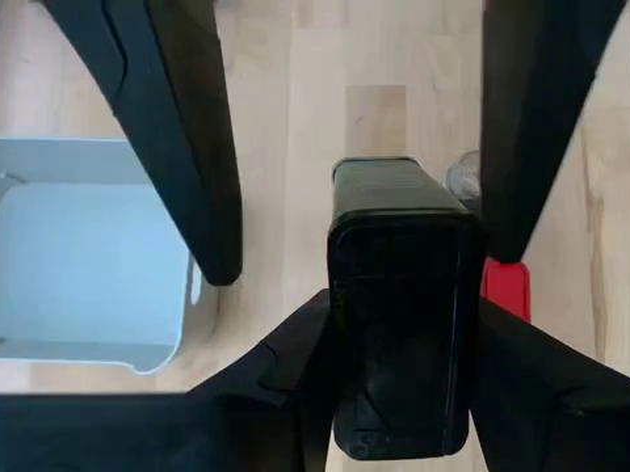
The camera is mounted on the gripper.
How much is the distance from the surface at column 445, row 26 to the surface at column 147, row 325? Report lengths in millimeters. About 335 millimeters apart.
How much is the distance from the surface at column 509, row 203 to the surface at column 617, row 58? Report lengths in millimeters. About 357 millimeters apart.
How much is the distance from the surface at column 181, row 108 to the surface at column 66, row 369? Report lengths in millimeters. About 332 millimeters apart.
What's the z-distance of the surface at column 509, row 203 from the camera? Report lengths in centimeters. Maybe 7.2 centimeters.
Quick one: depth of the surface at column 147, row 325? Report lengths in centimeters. I'd say 33.1 centimeters.
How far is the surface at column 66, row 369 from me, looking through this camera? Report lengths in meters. About 0.333 meters.
